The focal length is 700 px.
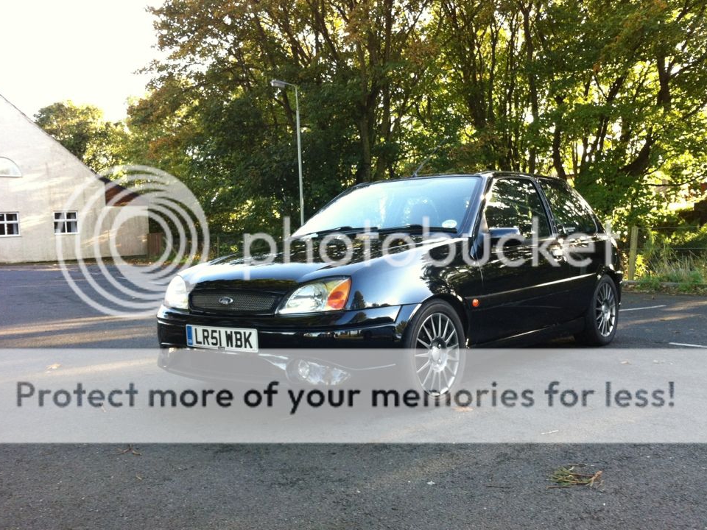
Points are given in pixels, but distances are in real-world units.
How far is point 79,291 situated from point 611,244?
12192 millimetres

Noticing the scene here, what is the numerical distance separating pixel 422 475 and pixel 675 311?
25.8 feet

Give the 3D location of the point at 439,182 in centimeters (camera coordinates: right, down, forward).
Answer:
(71, -68, 582)

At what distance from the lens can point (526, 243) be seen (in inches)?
225

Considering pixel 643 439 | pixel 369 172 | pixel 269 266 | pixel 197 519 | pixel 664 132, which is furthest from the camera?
pixel 369 172

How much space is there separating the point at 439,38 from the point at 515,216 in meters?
22.9

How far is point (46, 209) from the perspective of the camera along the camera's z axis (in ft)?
119

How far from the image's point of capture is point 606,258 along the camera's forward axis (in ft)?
22.7

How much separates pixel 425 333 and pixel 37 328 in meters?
6.35

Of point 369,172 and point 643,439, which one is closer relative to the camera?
point 643,439

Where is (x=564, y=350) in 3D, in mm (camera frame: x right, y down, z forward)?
(1979, 798, 6620)

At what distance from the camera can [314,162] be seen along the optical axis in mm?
29073

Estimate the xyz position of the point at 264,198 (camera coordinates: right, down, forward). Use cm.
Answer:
(-380, -285, 3010)

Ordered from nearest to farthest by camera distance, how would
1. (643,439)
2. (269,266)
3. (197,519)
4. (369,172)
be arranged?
(197,519), (643,439), (269,266), (369,172)

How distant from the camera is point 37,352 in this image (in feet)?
22.9

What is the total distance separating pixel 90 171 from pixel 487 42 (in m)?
22.2

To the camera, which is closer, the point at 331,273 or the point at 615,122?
the point at 331,273

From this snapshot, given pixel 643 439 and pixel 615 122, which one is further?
pixel 615 122

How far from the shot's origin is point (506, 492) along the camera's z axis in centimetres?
312

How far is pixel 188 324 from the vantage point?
4556 mm

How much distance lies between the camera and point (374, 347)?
13.7 ft

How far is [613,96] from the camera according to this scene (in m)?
25.8

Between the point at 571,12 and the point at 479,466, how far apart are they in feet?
78.7
